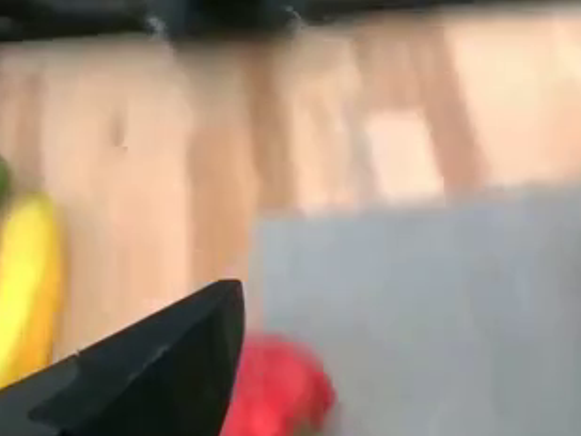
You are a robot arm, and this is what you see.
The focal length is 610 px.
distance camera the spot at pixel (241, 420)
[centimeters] about 31.2 centimeters
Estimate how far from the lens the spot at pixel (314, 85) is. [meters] about 0.529 meters
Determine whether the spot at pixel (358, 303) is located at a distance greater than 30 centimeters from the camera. yes
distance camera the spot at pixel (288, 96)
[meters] about 0.524 meters
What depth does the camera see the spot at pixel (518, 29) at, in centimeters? about 55.9 centimeters
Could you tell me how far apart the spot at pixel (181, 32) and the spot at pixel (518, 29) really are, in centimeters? about 31.3 centimeters
